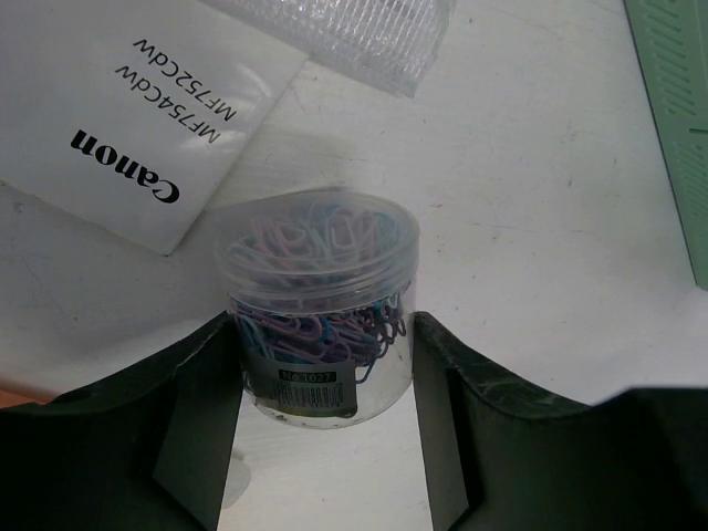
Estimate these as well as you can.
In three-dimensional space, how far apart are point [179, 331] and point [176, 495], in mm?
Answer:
78 mm.
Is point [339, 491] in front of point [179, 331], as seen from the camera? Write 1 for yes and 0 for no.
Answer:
0
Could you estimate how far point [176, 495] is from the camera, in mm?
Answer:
85 mm.
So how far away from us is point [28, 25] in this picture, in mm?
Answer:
97 mm.
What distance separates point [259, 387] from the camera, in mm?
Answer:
128 mm.
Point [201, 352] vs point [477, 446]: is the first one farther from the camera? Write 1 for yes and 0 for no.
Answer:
1
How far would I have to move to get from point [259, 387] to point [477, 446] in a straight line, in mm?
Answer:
74 mm.
